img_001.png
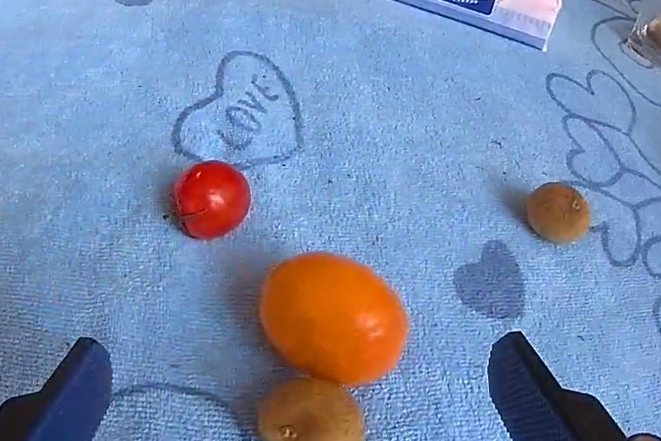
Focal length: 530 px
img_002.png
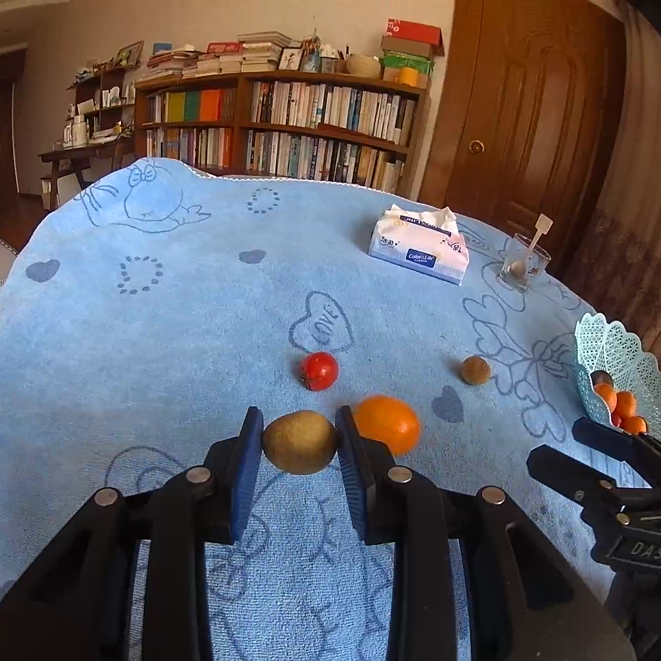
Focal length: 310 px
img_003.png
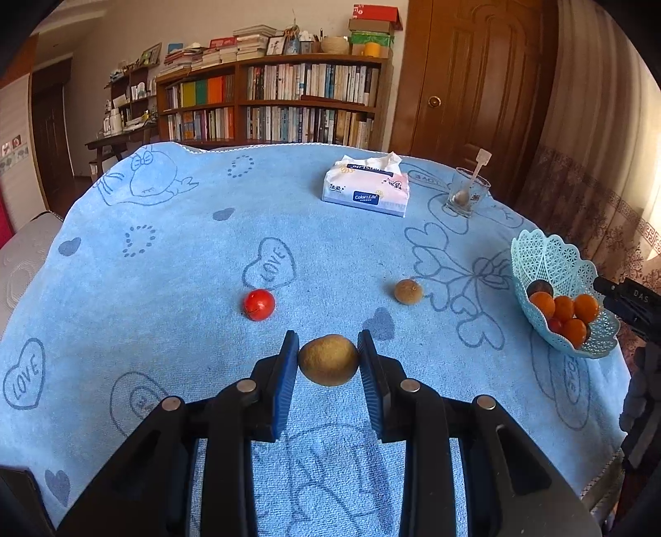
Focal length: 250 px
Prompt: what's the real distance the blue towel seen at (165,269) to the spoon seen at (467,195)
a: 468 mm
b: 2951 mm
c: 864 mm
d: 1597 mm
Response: a

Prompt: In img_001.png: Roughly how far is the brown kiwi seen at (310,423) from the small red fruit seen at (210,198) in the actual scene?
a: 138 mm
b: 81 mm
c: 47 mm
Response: b

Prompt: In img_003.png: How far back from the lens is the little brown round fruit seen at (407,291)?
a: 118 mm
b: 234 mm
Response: b

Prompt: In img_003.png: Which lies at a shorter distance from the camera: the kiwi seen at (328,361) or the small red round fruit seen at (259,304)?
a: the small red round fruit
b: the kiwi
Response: b

